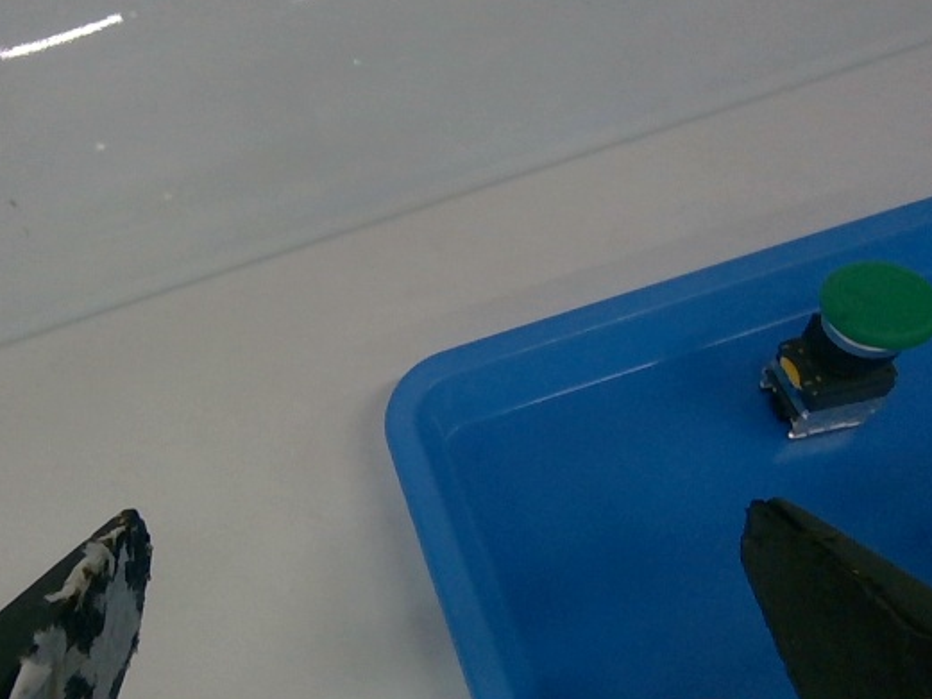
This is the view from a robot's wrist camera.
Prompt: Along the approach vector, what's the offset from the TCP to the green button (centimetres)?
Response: 15.2 centimeters from the fingertips.

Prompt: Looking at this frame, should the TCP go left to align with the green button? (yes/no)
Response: no

